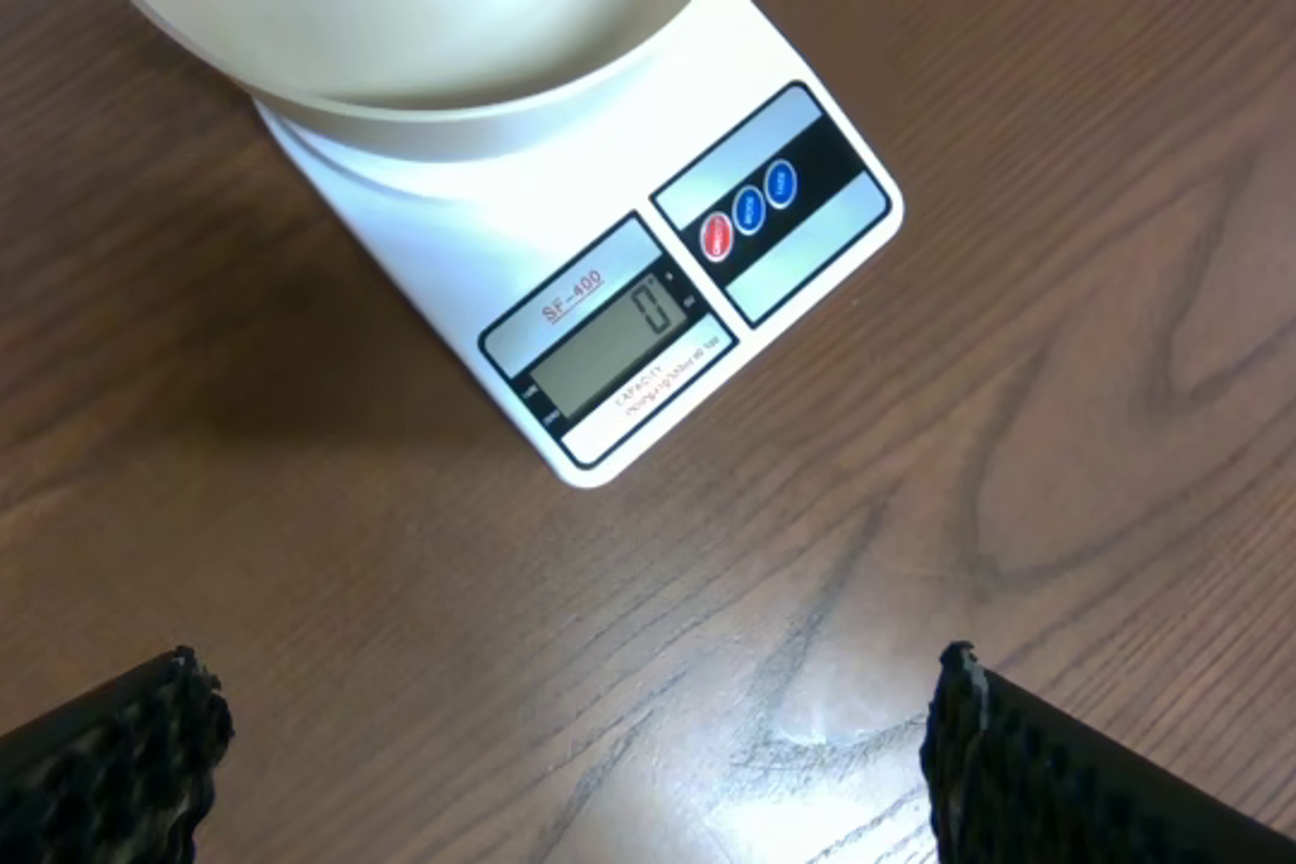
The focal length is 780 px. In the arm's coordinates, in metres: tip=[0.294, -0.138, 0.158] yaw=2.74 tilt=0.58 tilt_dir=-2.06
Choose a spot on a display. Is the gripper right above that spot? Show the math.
Display: pixel (642, 315)
Going straight down, the gripper lands at: (547, 595)
Gap right in the image ≈ 0.029 m
Gap up in the image ≈ 0.091 m
Image right, in the arm's axes = (cos(yaw), sin(yaw)) = (cos(2.74), sin(2.74)) = (-0.920, 0.391)
Image up, in the arm's axes = (-sin(yaw), cos(yaw)) = (-0.391, -0.920)
Move = gap right · image right + gap up · image up = 0.029 · (-0.920, 0.391) + 0.091 · (-0.391, -0.920) = (-0.062, -0.072) m
Target = tip + move = (0.294, -0.138) + (-0.062, -0.072) = (0.232, -0.210) m
Distance to move = √((-0.062)² + (-0.072)²) = 0.095 m
Lined up (within 0.02 m)? 0.095 ≥ 0.02, so no
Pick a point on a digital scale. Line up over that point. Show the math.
Digital scale: pixel (610, 260)
Going straight down, the gripper lands at: (547, 595)
Gap right in the image ≈ 0.018 m
Gap up in the image ≈ 0.108 m
Image right, in the arm's axes = (cos(yaw), sin(yaw)) = (cos(2.74), sin(2.74)) = (-0.920, 0.391)
Image up, in the arm's axes = (-sin(yaw), cos(yaw)) = (-0.391, -0.920)
Move = gap right · image right + gap up · image up = 0.018 · (-0.920, 0.391) + 0.108 · (-0.391, -0.920) = (-0.059, -0.092) m
Target = tip + move = (0.294, -0.138) + (-0.059, -0.092) = (0.235, -0.230) m
Distance to move = √((-0.059)² + (-0.092)²) = 0.109 m
Already lined up (within 0.02 m)? 0.109 ≥ 0.02, so no
